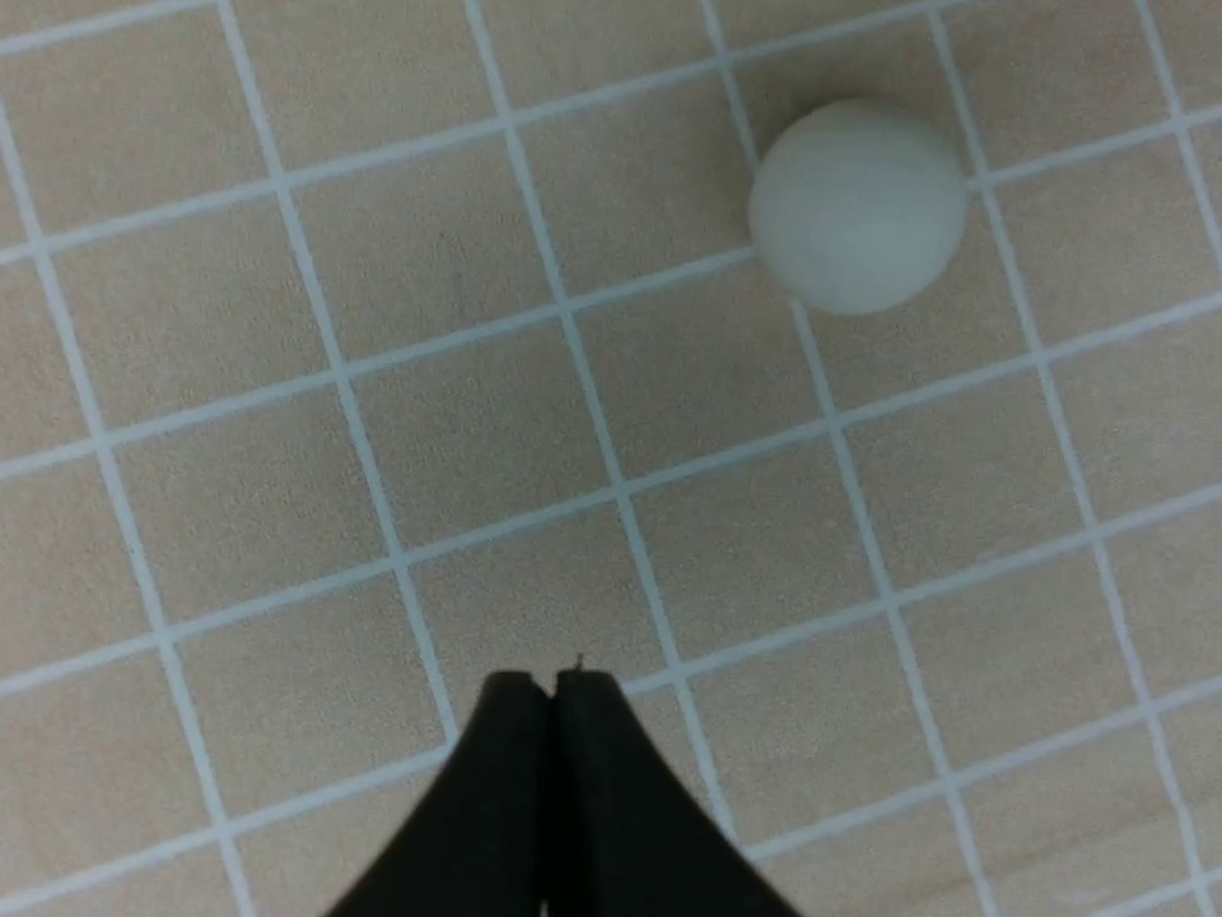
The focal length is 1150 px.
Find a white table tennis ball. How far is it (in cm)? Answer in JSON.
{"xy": [861, 182], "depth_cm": 20.9}
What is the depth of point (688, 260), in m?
0.240
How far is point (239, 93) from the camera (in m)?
0.230
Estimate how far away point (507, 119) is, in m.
0.237
